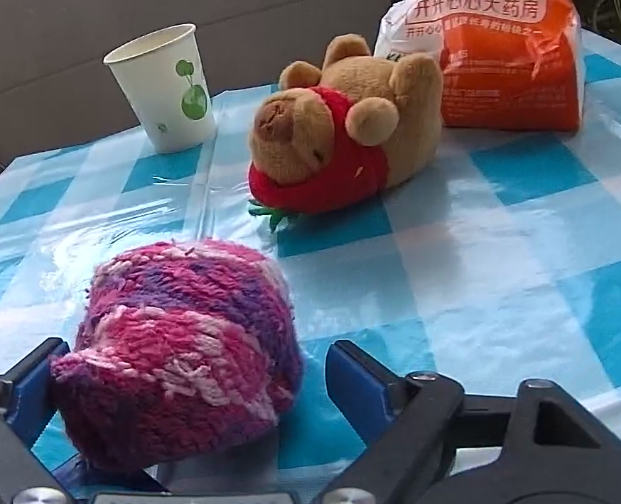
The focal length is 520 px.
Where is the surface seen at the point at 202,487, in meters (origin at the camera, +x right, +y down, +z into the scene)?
(-0.027, 0.064, 0.131)

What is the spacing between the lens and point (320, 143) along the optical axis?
224 mm

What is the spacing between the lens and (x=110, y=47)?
0.857 metres

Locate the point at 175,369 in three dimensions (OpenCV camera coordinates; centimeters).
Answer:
(-2.6, 2.4, 10.1)

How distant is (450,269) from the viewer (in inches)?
8.15

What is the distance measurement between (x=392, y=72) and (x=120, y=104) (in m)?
0.814

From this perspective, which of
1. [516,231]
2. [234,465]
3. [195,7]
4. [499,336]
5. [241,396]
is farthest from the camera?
[195,7]

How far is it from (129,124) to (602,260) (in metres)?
0.912

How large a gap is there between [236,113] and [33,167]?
0.642ft

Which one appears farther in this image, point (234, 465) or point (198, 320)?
point (234, 465)

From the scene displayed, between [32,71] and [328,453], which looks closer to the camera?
[328,453]

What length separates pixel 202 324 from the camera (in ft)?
0.362

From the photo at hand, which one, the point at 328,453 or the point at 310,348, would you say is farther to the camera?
the point at 310,348

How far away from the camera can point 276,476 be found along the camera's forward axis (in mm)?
138

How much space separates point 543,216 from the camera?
8.59 inches

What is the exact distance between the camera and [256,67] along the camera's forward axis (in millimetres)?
883

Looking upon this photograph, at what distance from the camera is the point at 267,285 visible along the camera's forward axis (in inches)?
5.05

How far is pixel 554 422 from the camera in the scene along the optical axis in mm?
86

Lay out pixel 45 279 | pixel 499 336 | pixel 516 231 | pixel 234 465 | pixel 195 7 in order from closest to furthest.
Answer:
pixel 234 465 < pixel 499 336 < pixel 516 231 < pixel 45 279 < pixel 195 7

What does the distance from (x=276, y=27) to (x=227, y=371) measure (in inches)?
33.14

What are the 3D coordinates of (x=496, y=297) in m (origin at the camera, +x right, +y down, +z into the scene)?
(0.070, 0.017, 0.189)

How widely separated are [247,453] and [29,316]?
0.160 m

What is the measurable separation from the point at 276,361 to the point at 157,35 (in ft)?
1.077
